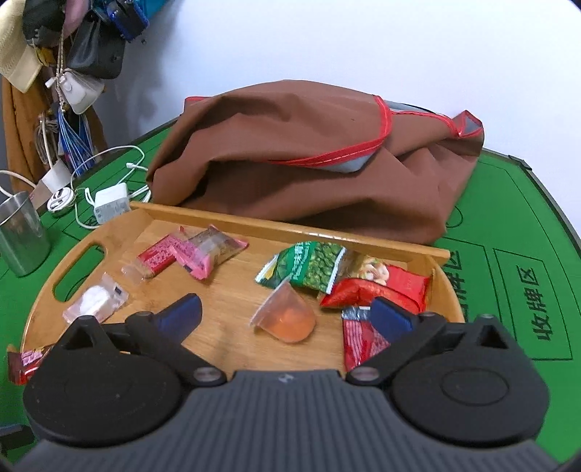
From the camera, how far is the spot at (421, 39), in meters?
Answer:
0.456 m
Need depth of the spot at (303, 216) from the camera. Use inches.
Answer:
10.6 in
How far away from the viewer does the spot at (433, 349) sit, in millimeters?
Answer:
69 mm
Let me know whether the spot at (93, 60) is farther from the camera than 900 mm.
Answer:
no
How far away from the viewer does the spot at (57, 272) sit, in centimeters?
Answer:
20.0 cm
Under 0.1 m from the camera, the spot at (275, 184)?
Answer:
no
